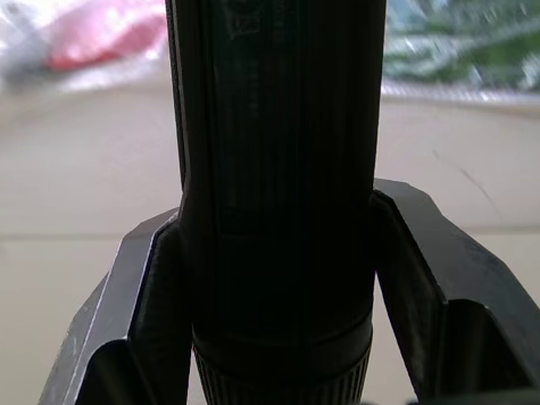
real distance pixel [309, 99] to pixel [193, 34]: 19 mm
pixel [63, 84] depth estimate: 312 mm
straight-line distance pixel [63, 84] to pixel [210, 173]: 292 mm
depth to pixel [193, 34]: 63 mm
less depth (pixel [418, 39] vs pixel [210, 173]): pixel [210, 173]
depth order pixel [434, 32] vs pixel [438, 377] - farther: pixel [434, 32]
